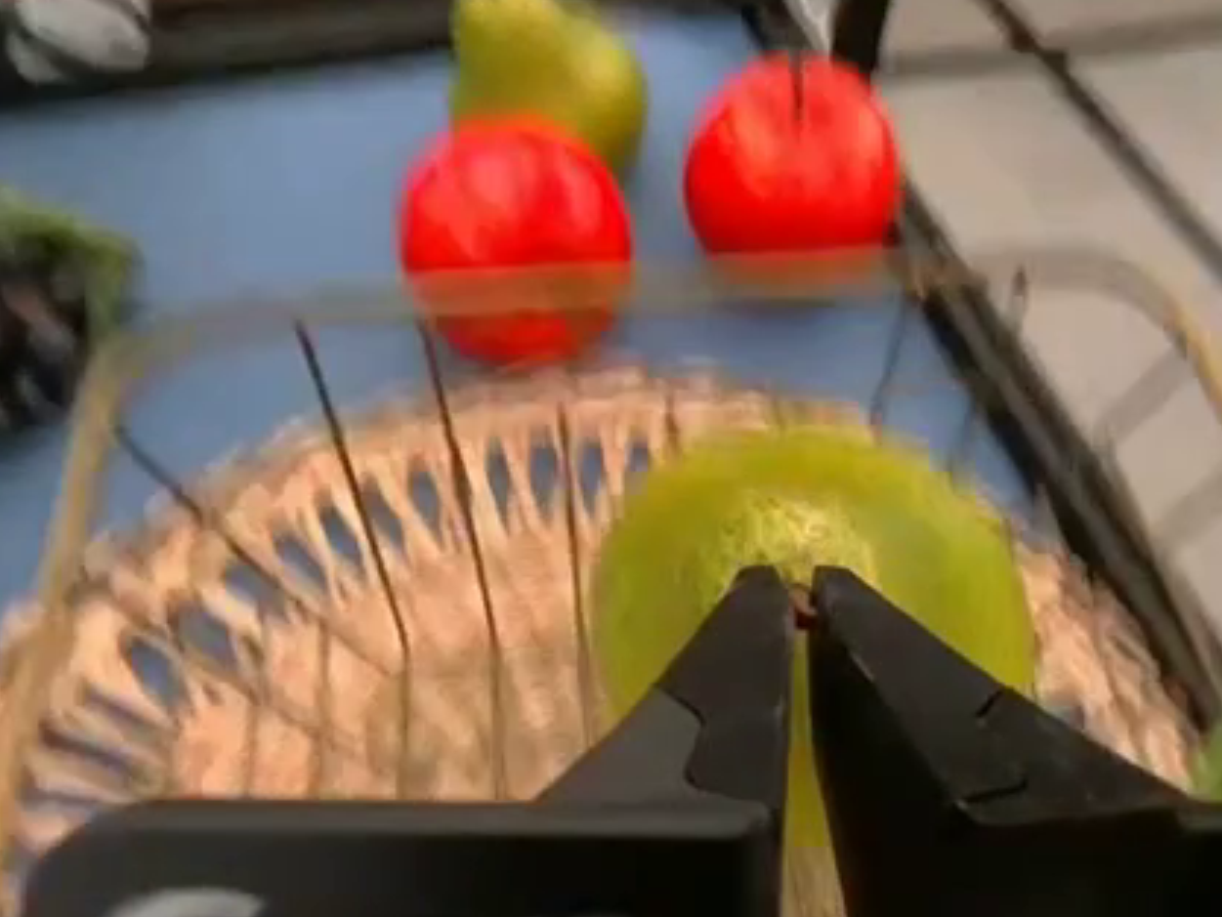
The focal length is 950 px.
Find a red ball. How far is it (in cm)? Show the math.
Location: (795, 168)
Edge pixels: (688, 157), (896, 149)
Apparent span = sqrt((896 - 688)^2 + (157 - 149)^2) = 208 px
Real span: about 7.3 cm
Distance = focal length * real span / apparent span = 950 * 7.3 / 208 = 33.3 cm
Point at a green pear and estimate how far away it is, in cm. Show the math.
Location: (549, 65)
Edge pixels: (451, 28), (647, 90)
Apparent span = sqrt((647 - 451)^2 + (90 - 28)^2) = 206 px
Real span: about 7.6 cm
Distance = focal length * real span / apparent span = 950 * 7.6 / 206 = 35.0 cm
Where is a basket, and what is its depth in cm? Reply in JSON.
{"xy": [300, 640], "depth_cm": 27.6}
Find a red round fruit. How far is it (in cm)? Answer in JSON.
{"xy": [514, 200], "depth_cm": 29.6}
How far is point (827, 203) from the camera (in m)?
0.33
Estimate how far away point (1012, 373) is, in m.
0.34
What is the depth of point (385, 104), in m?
0.43
